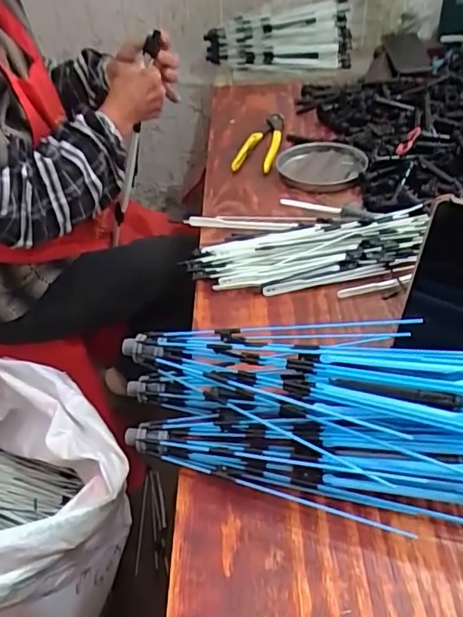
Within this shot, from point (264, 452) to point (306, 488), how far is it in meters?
0.042

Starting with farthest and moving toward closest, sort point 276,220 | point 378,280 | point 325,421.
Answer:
point 276,220
point 378,280
point 325,421

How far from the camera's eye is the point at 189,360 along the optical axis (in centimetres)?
42.2

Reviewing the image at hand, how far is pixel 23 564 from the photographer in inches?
26.91

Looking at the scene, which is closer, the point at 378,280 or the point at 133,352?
the point at 133,352

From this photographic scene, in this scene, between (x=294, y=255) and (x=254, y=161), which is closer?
(x=294, y=255)

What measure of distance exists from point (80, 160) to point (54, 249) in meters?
0.208

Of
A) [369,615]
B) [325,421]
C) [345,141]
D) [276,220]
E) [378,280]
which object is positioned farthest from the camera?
[345,141]

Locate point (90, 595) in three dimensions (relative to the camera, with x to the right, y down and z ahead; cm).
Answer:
(-22.3, 45.4, 84.9)

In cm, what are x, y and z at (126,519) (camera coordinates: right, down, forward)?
(-16.2, 32.5, 83.1)

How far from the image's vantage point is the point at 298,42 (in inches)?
49.66

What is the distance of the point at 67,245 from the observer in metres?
0.908

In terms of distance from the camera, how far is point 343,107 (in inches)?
37.19

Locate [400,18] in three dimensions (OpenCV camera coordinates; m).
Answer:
(0.420, -0.721, 1.365)

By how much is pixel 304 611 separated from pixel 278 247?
1.237 feet

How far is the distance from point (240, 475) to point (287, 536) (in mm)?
57

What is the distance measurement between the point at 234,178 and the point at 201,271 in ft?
0.843

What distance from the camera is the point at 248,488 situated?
0.424m

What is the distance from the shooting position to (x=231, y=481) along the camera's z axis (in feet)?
1.402

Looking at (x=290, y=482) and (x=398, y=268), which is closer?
(x=290, y=482)

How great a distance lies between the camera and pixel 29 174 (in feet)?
2.296

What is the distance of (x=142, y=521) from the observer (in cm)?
118.6
